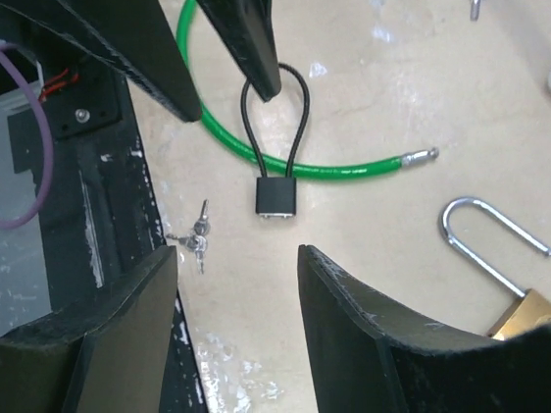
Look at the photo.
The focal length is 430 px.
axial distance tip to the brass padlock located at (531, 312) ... 57 millimetres.
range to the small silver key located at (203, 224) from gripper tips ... 229 millimetres.
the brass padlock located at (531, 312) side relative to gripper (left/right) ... Right.
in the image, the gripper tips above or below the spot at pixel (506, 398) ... Above.
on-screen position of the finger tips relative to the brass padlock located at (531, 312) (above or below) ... Above.
